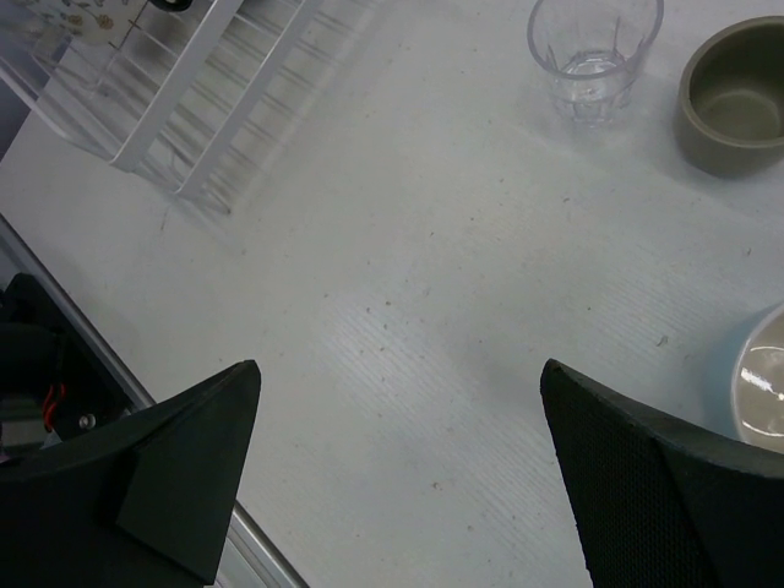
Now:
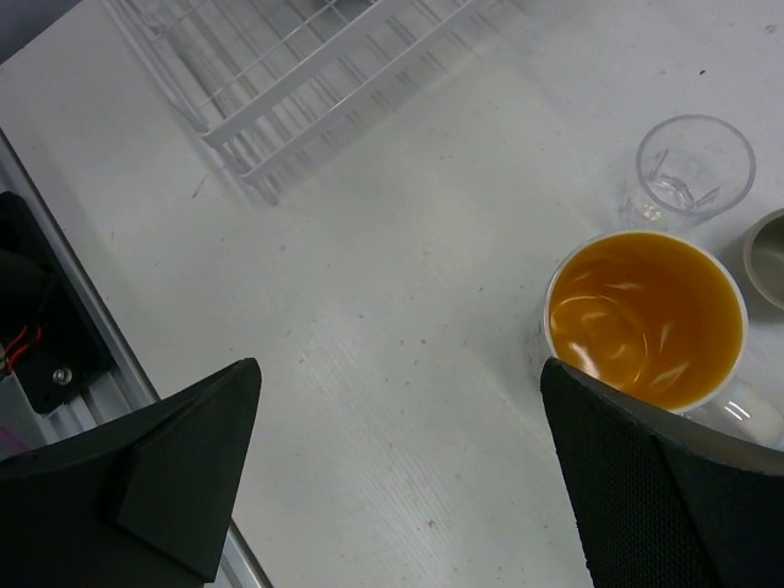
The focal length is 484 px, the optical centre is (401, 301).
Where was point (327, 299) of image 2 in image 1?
[292, 288]
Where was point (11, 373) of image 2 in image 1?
[51, 430]
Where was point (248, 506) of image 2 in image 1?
[264, 504]
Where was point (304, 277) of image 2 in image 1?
[268, 273]
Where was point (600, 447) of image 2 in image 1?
on the gripper
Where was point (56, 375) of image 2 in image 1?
[82, 422]
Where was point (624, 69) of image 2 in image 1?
out of view
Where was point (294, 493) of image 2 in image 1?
[302, 483]
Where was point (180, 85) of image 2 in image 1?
[130, 133]
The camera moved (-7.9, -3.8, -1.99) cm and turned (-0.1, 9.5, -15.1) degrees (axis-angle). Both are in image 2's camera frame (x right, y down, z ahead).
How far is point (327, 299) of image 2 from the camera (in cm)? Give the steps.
Same point in image 1: (292, 288)
Lens distortion: small
With the camera's turn undone = (292, 288) rotated by (0.1, -9.5, 15.1) degrees = (212, 246)
Parallax in x = 212 - 327 = -115 px
Pixels from centre = 212 - 401 = -189 px
Depth = (focal length * move right - pixels from centre * move ahead) / parallax = (484 * (-7.9) - (-189) * (-1.99)) / (-115) = (-3823.6 - 376.11) / (-115) = -4199.71 / (-115) = 36.5 cm
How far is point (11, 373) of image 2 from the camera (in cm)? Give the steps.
Same point in image 1: (51, 430)
Lens distortion: small
With the camera's turn undone = (51, 430) rotated by (0.1, -9.5, 15.1) degrees = (-115, 327)
Parallax in x = -115 - 11 = -126 px
Pixels from centre = -115 - 401 = -516 px
Depth = (focal length * move right - pixels from centre * move ahead) / parallax = (484 * (-7.9) - (-516) * (-1.99)) / (-126) = (-3823.6 - 1026.84) / (-126) = -4850.44 / (-126) = 38.5 cm
